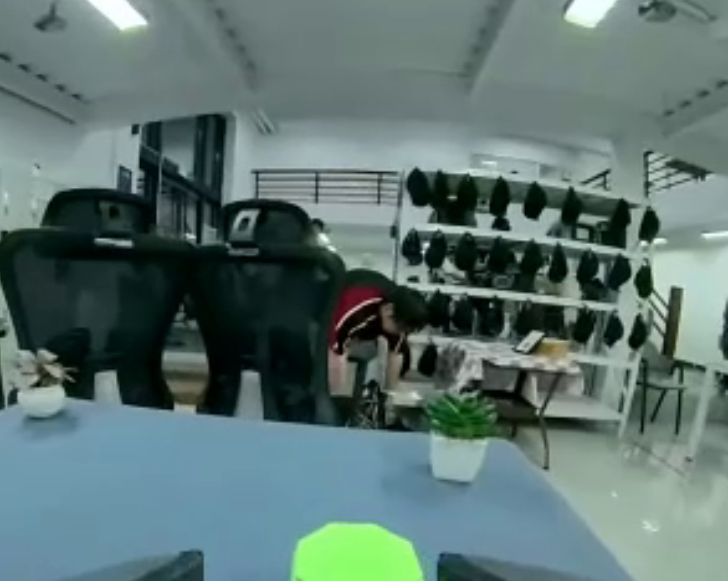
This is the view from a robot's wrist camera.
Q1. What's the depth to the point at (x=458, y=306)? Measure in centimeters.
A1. Around 262.5 cm

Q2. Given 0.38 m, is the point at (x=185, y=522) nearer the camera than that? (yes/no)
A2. Yes

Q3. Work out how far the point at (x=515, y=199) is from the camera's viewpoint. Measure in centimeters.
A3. Around 266.8 cm

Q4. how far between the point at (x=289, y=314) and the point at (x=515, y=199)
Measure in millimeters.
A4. Around 2178 mm

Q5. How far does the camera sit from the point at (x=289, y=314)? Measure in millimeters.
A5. Around 1068 mm

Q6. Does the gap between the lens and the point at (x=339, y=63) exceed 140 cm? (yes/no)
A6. Yes

